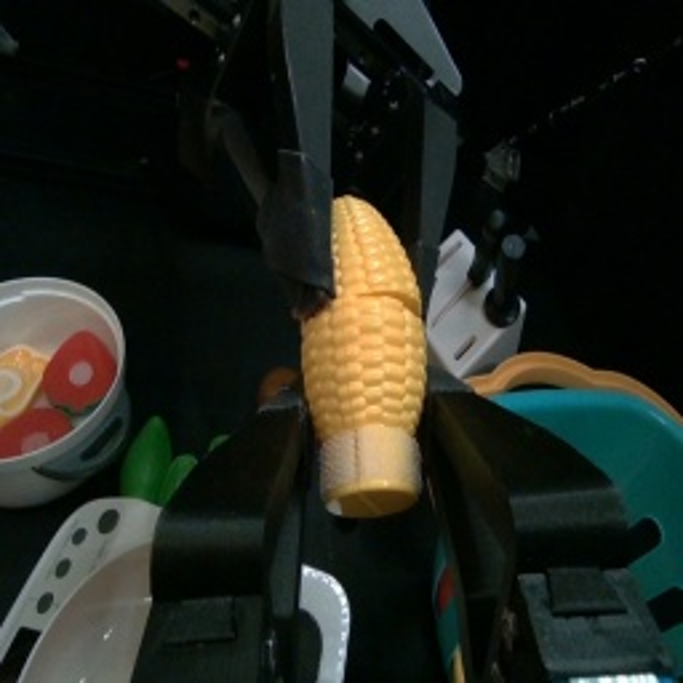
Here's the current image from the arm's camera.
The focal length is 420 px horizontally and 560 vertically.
distance from camera to the spot at pixel (422, 604) - 27.2 centimetres
the spot at pixel (132, 585) → the spot at pixel (676, 390) length - 47.1 centimetres
depth to the spot at pixel (124, 204) - 43.6 centimetres
the spot at pixel (68, 478) vs the spot at pixel (94, 332) nearer - the spot at pixel (68, 478)
